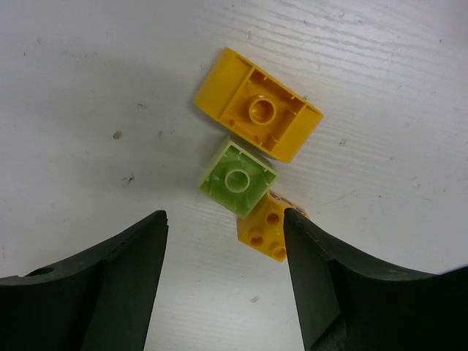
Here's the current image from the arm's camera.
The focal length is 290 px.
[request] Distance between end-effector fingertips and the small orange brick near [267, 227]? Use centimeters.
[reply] 2.9 cm
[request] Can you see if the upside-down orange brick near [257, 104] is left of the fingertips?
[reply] No
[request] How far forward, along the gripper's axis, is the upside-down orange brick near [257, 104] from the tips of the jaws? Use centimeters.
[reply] 3.7 cm
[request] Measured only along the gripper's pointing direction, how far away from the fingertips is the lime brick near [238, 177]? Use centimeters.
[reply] 1.8 cm
